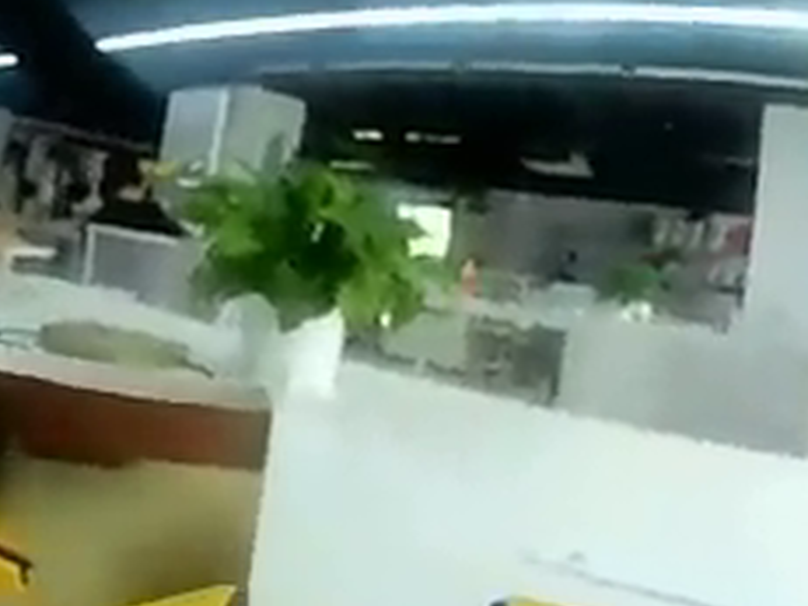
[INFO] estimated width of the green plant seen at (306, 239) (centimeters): 26.4
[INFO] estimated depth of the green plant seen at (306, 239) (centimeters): 92.3
